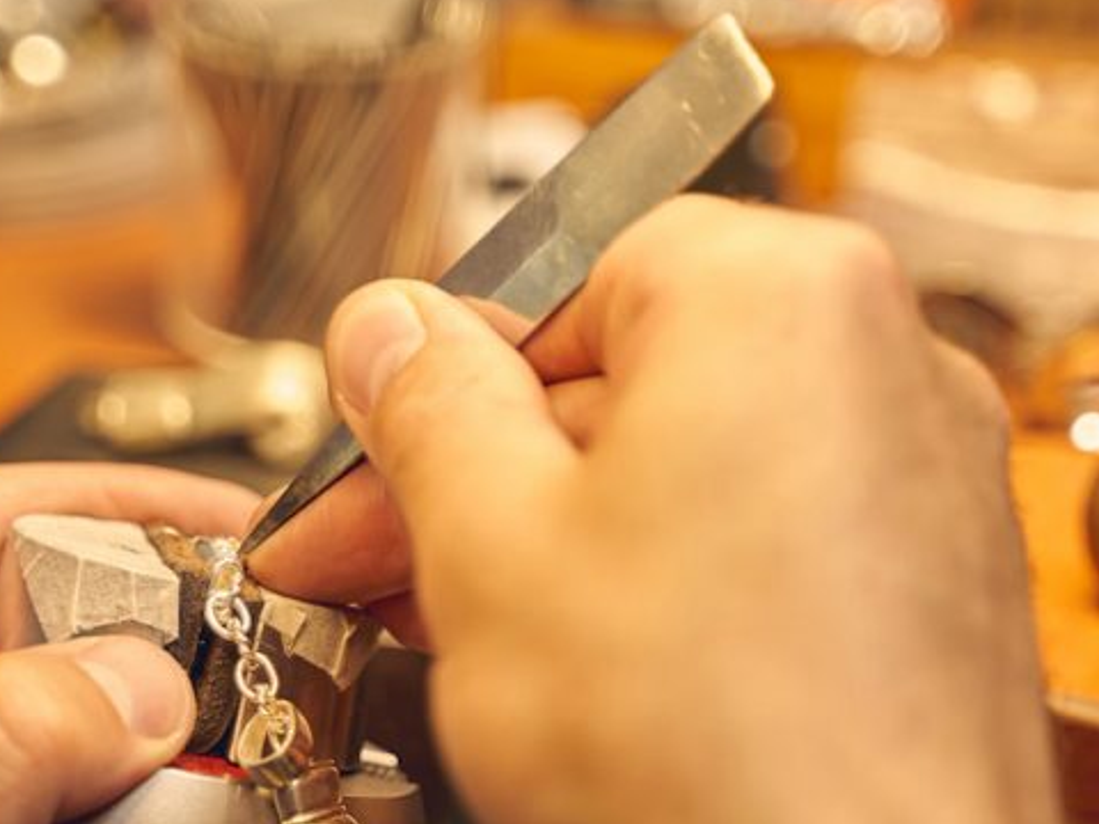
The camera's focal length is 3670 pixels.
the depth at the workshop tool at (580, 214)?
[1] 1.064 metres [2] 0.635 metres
2
